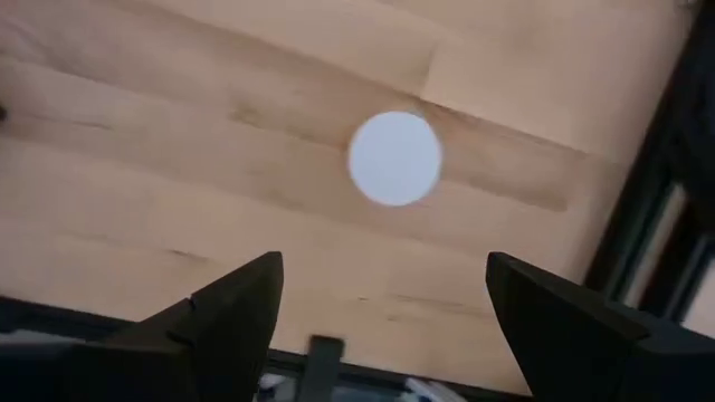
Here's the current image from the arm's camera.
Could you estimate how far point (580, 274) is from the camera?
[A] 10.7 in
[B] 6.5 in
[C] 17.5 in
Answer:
[A]
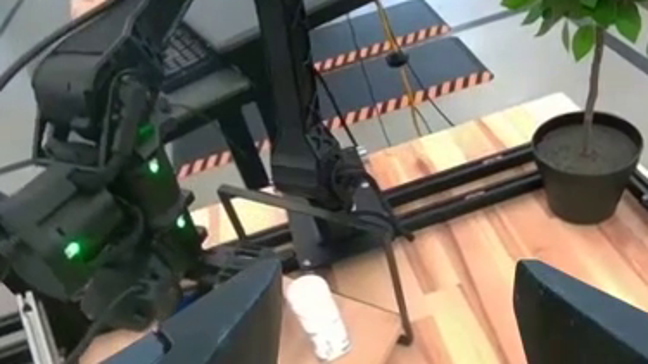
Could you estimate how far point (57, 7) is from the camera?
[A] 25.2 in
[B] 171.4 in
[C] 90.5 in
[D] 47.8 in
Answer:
[B]
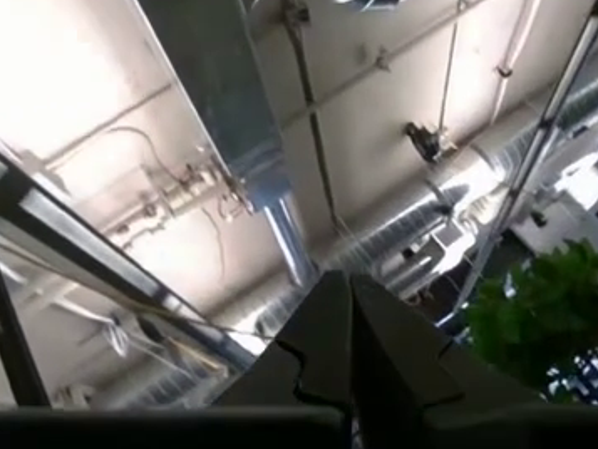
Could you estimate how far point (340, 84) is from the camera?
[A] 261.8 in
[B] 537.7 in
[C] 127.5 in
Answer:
[C]
